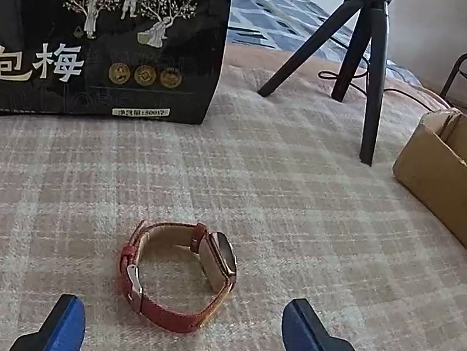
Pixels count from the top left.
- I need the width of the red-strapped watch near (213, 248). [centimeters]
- About 5.7 centimeters across.
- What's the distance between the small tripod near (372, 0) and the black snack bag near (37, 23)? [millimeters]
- Somewhere around 293 millimeters.
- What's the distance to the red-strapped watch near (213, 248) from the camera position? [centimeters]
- Estimated at 18.5 centimeters.
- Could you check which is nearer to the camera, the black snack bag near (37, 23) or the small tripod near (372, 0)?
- That's the black snack bag.
